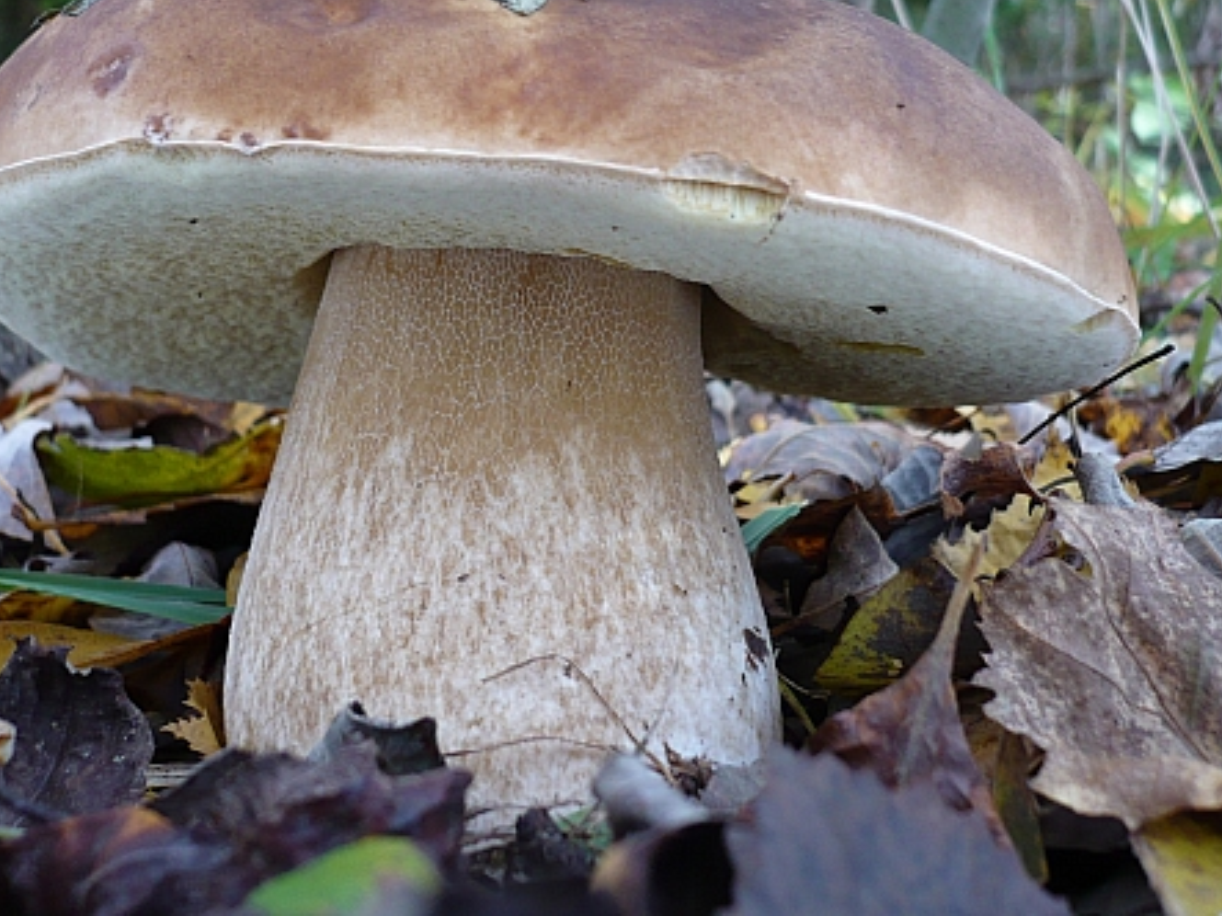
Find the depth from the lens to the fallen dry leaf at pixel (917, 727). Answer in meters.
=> 0.192 m
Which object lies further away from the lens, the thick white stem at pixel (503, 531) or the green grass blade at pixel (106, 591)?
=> the green grass blade
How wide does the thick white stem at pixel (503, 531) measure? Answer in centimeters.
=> 7.2 cm
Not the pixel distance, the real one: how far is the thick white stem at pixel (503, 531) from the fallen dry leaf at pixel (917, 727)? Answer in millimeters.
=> 68 mm
